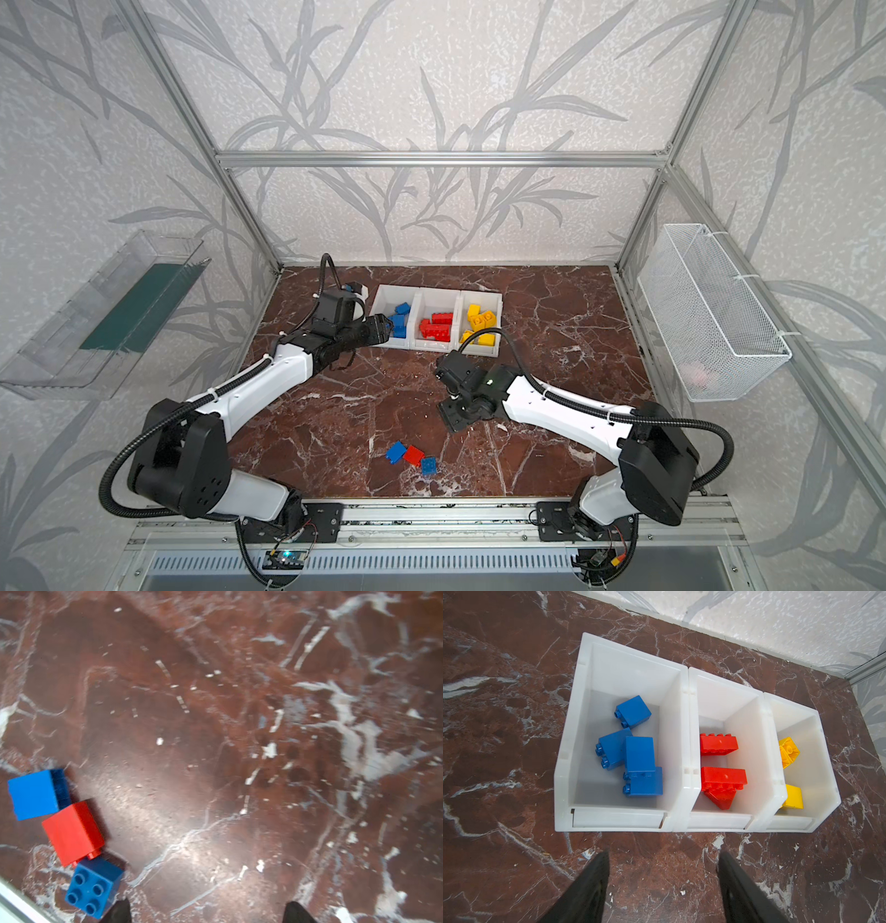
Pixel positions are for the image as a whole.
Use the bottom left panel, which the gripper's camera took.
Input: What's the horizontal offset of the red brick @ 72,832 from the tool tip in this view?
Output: From here, 99 mm left.
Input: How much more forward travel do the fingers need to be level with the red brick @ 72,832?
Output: That'd be 87 mm.
